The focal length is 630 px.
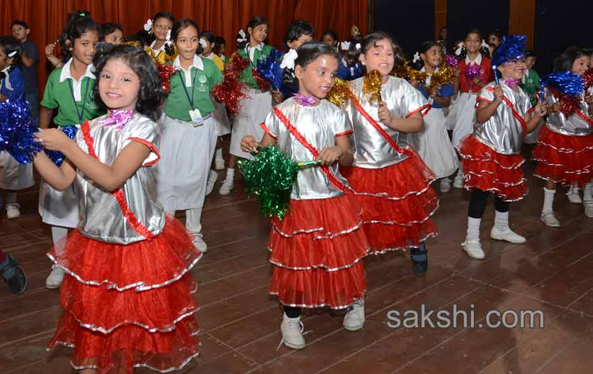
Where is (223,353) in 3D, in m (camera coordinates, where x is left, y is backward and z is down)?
(0.36, -3.11, 0.82)

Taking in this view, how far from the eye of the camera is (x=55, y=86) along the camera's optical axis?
12.5 ft

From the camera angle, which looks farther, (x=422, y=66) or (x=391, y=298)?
(x=422, y=66)

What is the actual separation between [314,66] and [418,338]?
59.0 inches

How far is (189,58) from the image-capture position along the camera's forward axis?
4.50m

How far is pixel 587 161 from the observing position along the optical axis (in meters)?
5.16

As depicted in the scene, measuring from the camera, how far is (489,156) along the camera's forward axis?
14.4 feet

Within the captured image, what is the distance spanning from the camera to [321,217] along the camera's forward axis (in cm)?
299

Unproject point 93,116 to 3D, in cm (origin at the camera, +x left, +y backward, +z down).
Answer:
(123, -380, -43)

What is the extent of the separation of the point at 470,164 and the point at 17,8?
21.7ft

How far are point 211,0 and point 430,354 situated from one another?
326 inches

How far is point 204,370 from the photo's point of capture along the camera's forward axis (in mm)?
2949

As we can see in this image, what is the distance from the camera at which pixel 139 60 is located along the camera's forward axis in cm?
250

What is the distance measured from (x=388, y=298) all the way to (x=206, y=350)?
1.18 m

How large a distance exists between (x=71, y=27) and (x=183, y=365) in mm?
2217

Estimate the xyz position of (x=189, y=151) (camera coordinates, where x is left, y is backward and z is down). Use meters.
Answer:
(0.78, -4.56, -0.26)

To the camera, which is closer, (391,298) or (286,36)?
(391,298)

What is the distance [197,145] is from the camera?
4.56 meters

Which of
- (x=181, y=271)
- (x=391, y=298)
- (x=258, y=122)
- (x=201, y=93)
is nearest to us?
(x=181, y=271)

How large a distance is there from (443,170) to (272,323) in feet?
10.8

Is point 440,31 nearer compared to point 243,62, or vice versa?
point 243,62

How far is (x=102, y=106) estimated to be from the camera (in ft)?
8.74

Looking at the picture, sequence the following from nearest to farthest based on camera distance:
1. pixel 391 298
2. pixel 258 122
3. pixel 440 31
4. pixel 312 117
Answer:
pixel 312 117 → pixel 391 298 → pixel 258 122 → pixel 440 31
